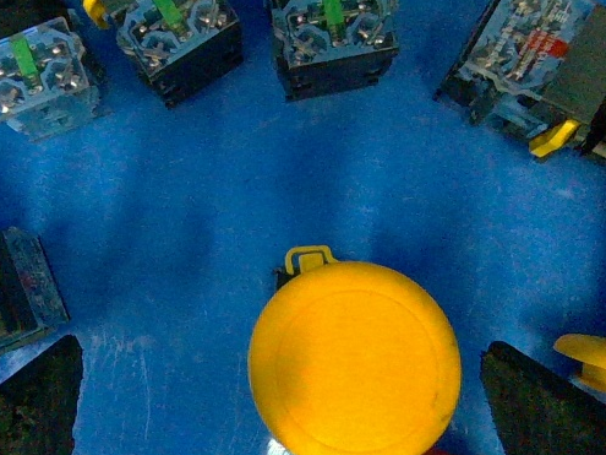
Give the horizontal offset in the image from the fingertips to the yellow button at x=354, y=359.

It's 12 mm to the right.

